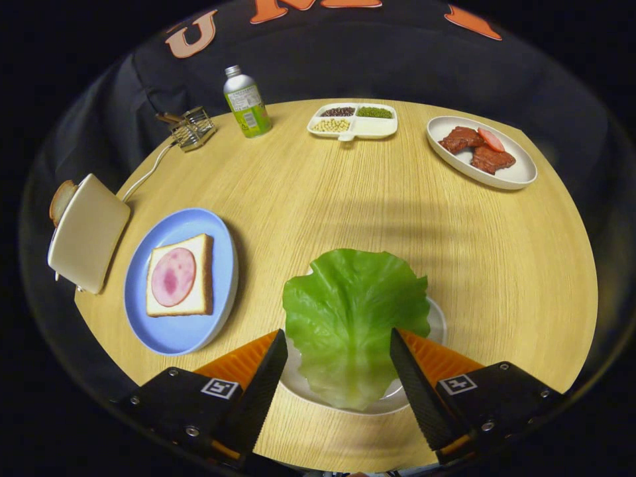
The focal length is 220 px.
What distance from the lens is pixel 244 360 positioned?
0.319 ft

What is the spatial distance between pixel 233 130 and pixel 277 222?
37.8cm

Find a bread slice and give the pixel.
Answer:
[61,200]

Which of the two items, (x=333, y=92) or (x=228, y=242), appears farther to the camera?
(x=333, y=92)

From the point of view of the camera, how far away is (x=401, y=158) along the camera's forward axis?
284 millimetres

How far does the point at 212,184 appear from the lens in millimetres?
337

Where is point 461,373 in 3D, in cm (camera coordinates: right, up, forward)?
(6.7, -7.4, 6.7)

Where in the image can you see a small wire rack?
(192,128)

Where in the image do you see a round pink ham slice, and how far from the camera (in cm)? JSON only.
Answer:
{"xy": [173, 277], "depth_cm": 21.3}

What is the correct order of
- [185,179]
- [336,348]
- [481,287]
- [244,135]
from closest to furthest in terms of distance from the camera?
[336,348]
[481,287]
[185,179]
[244,135]

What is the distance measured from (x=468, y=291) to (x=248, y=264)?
24.1 centimetres

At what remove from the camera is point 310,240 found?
240 millimetres

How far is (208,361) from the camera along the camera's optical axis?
0.184m

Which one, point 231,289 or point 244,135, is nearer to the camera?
point 231,289

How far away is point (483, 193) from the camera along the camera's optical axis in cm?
22.7

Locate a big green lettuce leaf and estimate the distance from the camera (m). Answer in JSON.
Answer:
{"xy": [352, 318], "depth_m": 0.129}

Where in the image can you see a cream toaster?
(87,233)

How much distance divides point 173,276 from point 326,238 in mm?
190

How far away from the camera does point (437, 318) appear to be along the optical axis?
0.156 metres

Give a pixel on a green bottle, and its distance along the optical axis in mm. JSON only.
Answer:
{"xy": [246, 103], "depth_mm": 310}

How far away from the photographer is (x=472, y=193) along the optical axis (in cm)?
23.1

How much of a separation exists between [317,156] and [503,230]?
290 mm

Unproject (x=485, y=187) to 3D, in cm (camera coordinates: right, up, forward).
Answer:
(23.2, 8.6, 23.2)
